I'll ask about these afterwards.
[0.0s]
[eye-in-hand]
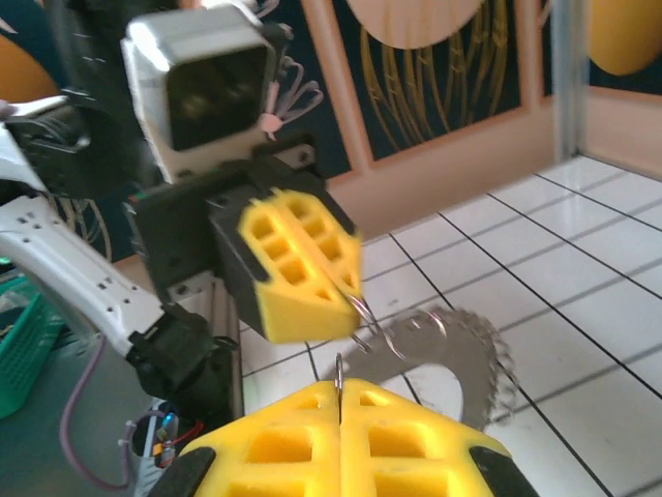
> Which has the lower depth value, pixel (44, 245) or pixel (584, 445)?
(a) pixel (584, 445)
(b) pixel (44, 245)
(a)
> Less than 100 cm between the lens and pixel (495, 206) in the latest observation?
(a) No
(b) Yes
(b)
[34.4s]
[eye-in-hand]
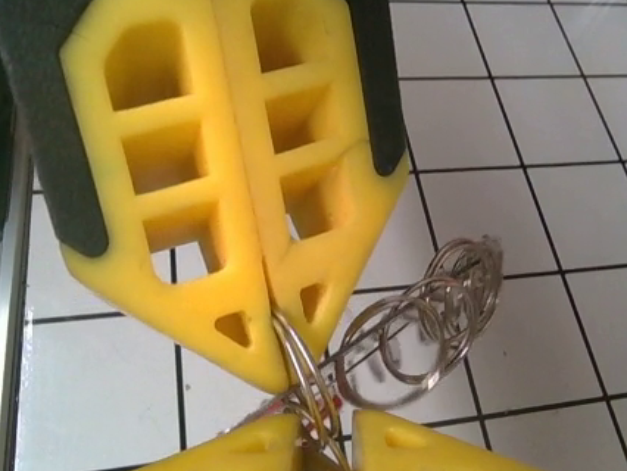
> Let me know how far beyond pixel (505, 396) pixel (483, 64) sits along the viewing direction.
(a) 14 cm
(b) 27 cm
(a)
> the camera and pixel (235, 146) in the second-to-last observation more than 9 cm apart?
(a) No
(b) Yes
(b)
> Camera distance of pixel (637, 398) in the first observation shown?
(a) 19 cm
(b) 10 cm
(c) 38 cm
(c)
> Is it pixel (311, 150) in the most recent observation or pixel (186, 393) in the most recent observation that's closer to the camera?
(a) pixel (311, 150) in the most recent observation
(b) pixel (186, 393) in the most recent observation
(a)
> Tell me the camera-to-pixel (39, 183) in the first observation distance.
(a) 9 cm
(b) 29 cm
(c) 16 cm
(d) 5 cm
(b)
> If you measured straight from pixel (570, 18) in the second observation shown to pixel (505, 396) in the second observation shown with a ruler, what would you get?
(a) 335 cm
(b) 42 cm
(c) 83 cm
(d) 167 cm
(b)
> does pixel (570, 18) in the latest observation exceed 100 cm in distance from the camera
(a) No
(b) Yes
(a)
